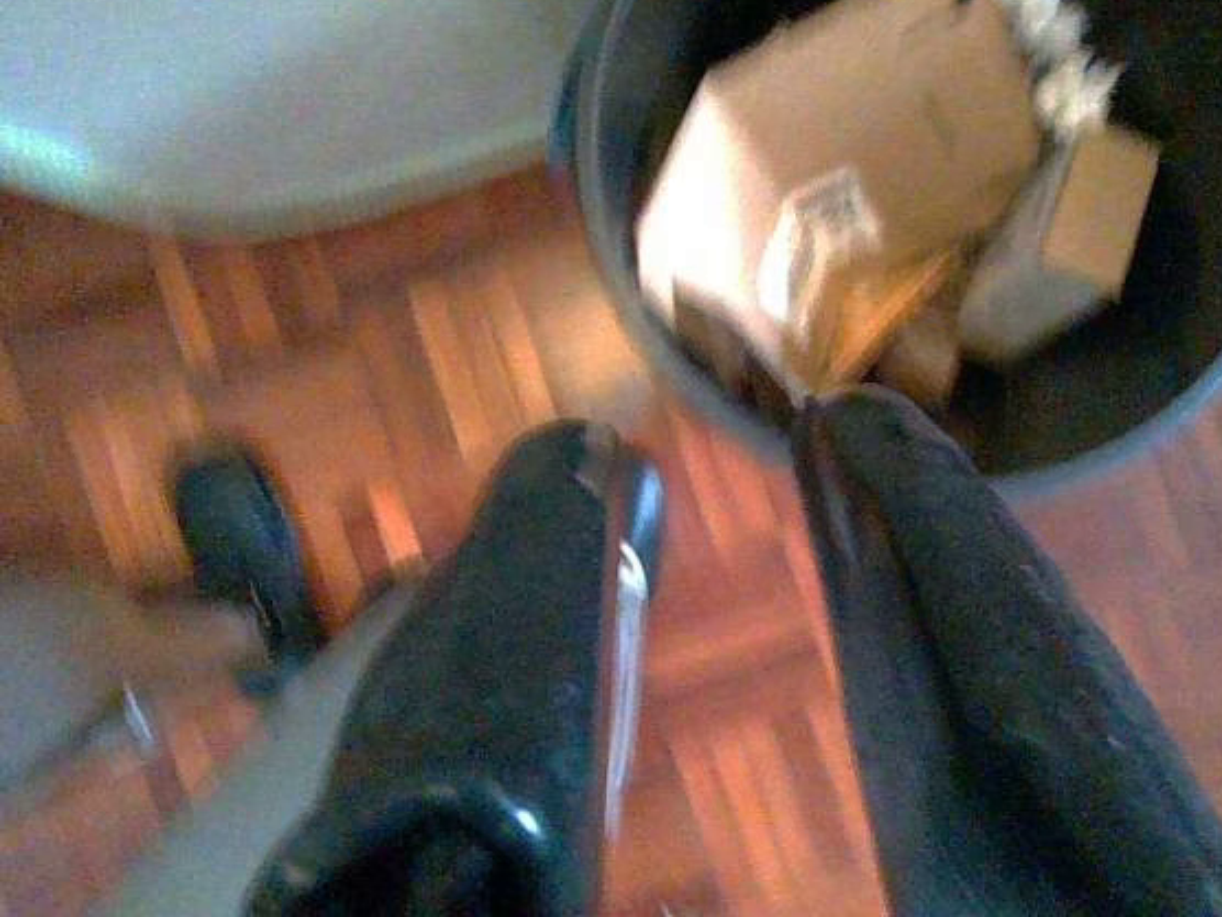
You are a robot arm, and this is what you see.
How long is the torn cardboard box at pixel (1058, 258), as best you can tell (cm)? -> about 13.9 cm
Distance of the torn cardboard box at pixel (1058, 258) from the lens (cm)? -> about 40.5 cm
